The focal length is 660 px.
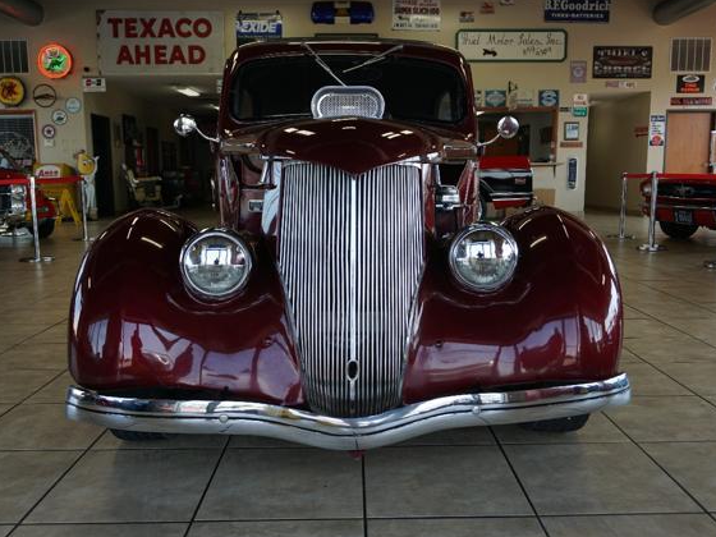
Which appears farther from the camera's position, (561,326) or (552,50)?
(552,50)

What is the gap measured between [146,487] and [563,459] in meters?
1.57

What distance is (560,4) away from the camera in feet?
46.5

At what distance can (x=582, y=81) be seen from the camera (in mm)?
14666

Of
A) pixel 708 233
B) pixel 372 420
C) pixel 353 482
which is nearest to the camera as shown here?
pixel 372 420

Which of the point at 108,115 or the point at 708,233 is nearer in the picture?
the point at 708,233

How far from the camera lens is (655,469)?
247 cm

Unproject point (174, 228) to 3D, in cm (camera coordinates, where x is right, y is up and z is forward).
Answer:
(-71, 16, 255)

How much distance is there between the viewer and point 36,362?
3921mm

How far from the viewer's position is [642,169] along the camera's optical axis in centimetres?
1563

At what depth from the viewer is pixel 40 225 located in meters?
10.7

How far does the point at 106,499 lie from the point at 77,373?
482mm

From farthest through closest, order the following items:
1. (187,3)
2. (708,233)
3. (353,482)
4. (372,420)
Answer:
(187,3), (708,233), (353,482), (372,420)

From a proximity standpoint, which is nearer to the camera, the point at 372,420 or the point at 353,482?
the point at 372,420

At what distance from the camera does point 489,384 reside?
7.00 ft

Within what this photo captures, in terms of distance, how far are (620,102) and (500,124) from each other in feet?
49.6

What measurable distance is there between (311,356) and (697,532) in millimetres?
1319

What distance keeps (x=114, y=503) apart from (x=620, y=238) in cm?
943

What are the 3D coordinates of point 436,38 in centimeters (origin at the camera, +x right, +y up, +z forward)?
(172, 501, 1440)

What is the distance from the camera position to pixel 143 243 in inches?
92.3

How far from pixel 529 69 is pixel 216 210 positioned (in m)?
12.7

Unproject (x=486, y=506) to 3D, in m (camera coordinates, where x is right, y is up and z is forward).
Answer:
(0.43, -0.80, 2.21)

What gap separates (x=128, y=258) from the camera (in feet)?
7.41
